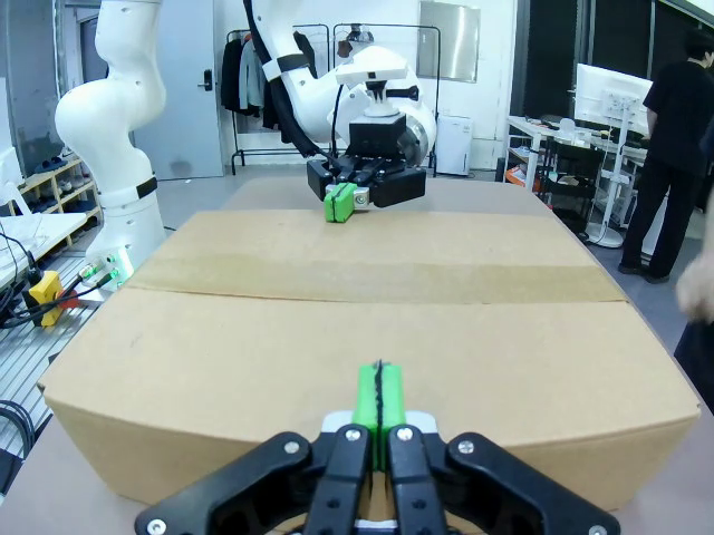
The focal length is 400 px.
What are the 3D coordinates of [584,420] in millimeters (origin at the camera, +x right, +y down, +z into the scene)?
(101, 64, 152)

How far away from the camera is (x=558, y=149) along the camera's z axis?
231.2 centimetres

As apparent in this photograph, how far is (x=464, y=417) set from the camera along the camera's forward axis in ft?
0.526

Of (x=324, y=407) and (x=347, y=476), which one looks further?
(x=324, y=407)

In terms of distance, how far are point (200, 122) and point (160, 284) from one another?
3795mm

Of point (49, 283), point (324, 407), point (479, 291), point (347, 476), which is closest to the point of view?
point (347, 476)

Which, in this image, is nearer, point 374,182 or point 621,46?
point 374,182

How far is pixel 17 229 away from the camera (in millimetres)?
793

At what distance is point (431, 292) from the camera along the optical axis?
0.801 ft

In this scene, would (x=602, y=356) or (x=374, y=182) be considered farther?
(x=374, y=182)

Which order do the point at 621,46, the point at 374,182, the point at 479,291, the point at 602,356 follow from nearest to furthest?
the point at 602,356, the point at 479,291, the point at 374,182, the point at 621,46

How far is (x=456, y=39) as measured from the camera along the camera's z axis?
3.255 meters

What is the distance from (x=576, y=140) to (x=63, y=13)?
5.081m

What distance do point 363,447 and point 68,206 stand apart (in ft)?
11.559

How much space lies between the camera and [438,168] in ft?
12.393

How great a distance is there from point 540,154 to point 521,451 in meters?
2.835

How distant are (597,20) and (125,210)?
15.433 feet

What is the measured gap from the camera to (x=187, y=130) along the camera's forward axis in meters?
3.475

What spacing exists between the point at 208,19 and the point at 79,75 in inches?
75.93

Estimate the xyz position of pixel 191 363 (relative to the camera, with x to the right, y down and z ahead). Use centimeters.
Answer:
(-8.5, 4.3, 18.6)

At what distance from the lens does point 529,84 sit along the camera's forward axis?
353.9 centimetres

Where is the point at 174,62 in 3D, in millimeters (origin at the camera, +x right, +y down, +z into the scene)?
(-1779, -2076, 3148)

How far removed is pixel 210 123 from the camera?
344.8cm
